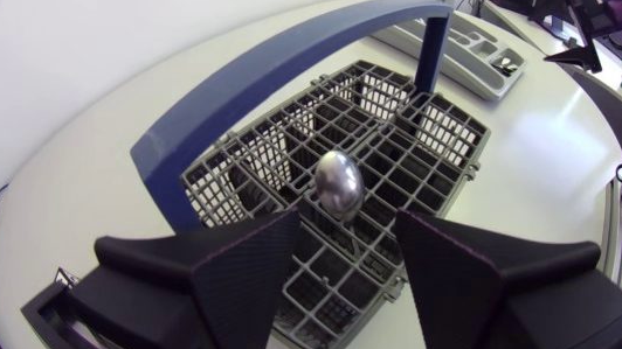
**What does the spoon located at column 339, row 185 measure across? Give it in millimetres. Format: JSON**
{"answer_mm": 23}

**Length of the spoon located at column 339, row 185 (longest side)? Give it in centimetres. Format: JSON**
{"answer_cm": 3.9}

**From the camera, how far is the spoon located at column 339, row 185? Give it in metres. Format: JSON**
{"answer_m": 0.127}

